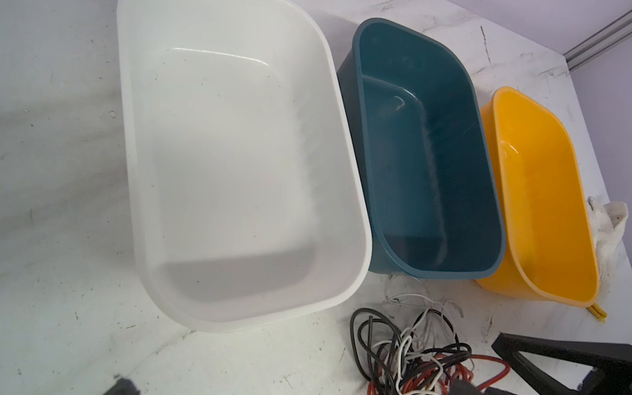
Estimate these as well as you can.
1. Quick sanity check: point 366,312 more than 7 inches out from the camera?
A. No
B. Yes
B.
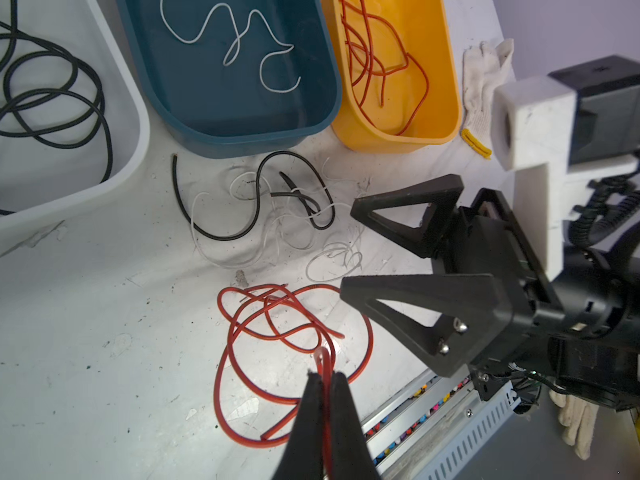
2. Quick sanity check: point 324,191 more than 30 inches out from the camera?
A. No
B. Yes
A.
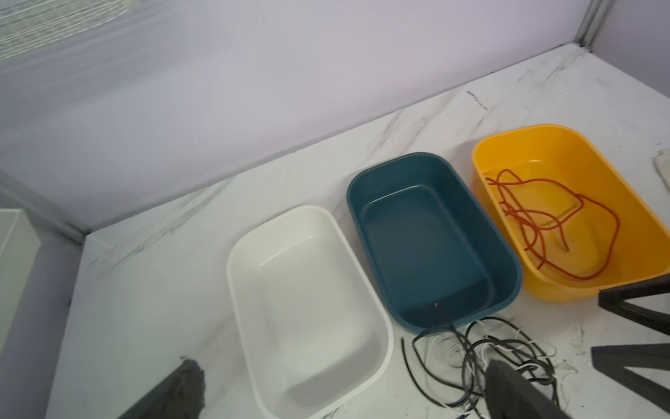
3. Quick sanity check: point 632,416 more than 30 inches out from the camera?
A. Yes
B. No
B.
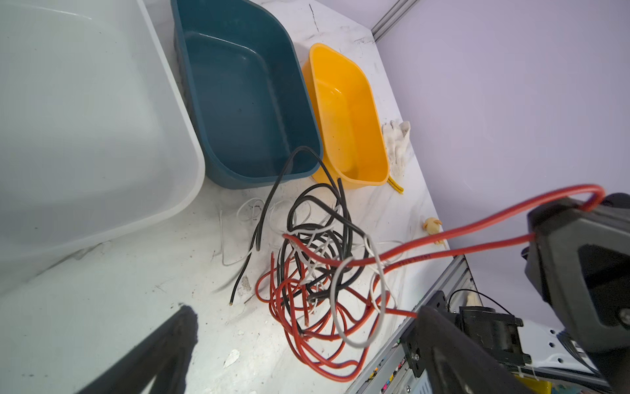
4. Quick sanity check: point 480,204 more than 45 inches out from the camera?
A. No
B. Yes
A.
